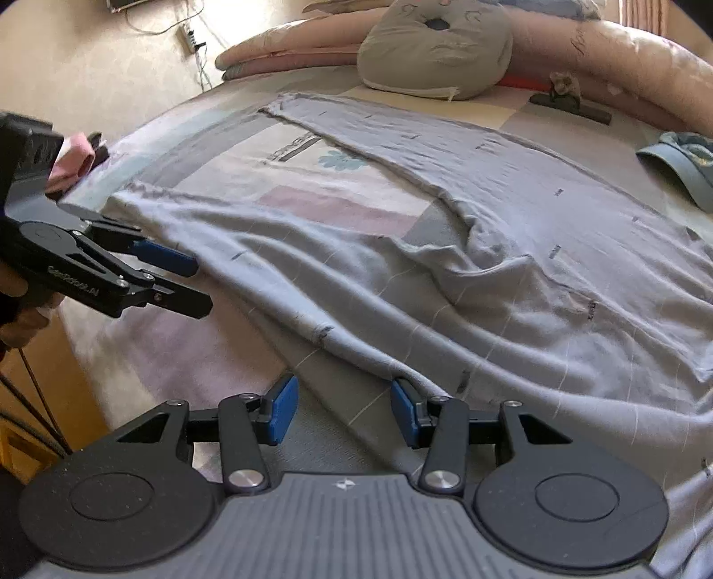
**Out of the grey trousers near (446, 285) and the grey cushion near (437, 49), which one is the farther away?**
the grey cushion

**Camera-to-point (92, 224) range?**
7.4 inches

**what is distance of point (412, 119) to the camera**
16.7 inches

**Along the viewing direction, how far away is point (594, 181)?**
10.6 inches

